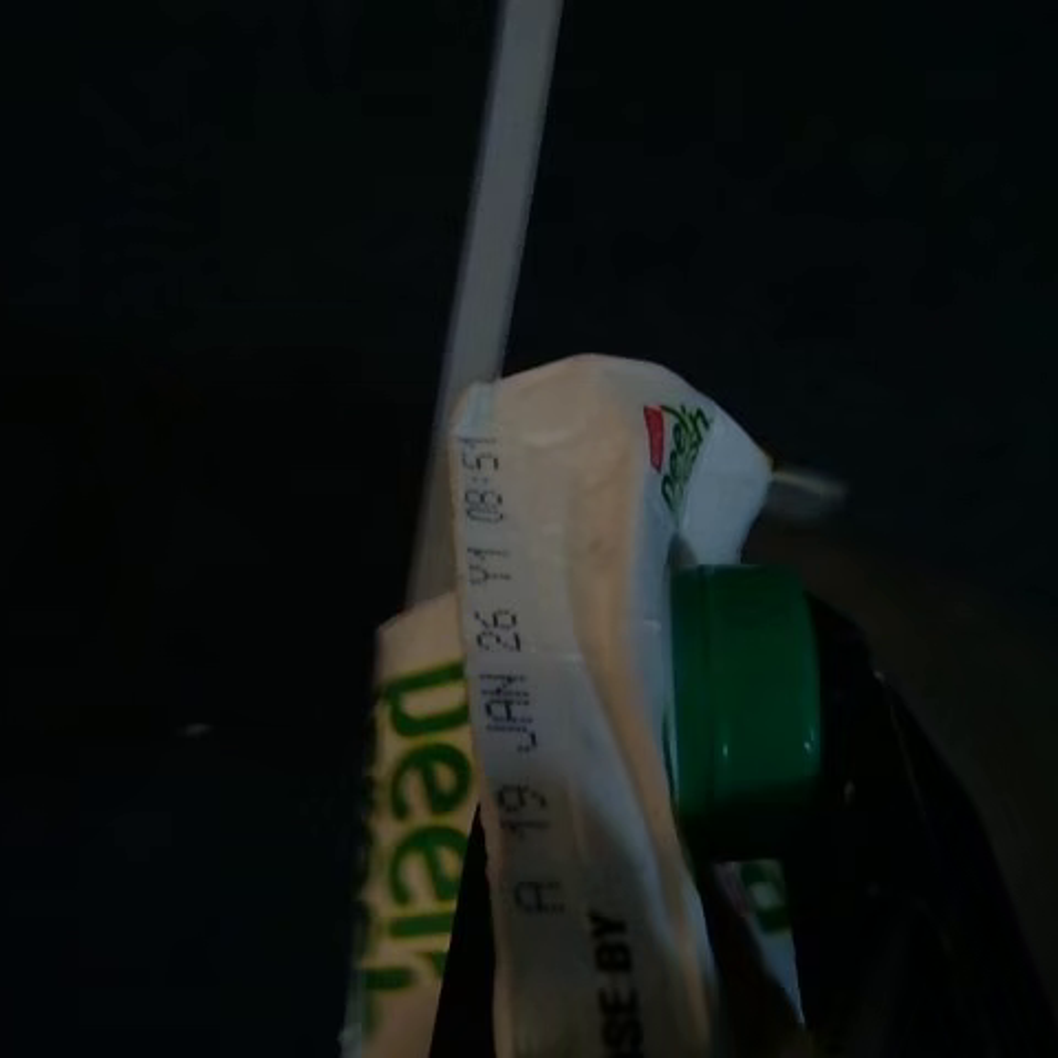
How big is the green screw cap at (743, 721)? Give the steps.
Physical size ≈ 2.5 cm
Edges: (743, 567), (743, 856)
Size in pixels = 856 − 567 = 289 px
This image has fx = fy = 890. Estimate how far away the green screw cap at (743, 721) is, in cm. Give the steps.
Depth = focal length × physical size / size in pixels = 890 × 2.5 / 289 = 7.7 cm
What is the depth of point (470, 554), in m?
0.074
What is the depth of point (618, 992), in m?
0.062
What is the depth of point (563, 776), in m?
0.067
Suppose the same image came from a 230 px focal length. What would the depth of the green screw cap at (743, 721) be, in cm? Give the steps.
Depth = focal length × physical size / size in pixels = 230 × 2.5 / 289 = 2.0 cm
